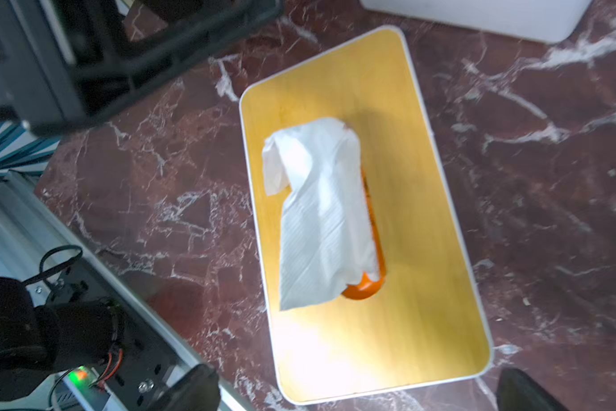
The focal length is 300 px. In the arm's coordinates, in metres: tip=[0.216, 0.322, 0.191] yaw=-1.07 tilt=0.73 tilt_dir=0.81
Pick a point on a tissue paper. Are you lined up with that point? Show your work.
Tissue paper: pixel (311, 155)
Spot straight below the gripper: (392, 341)
Offset right in the image ~ -0.029 m
Offset up in the image ~ 0.087 m
Image right, in the arm's axes = (cos(yaw), sin(yaw)) = (cos(-1.07), sin(-1.07)) = (0.480, -0.877)
Image up, in the arm's axes = (-sin(yaw), cos(yaw)) = (0.877, 0.480)
Move = offset right * image right + offset up * image up = -0.029 * (0.480, -0.877) + 0.087 * (0.877, 0.480) = (0.062, 0.067) m
New position = tip + move = (0.216, 0.322) + (0.062, 0.067) = (0.278, 0.389) m
Length of the move = sqrt(0.062**2 + 0.067**2) = 0.091 m
Lined up (within 0.02 m)? 0.091 >= 0.02, so no
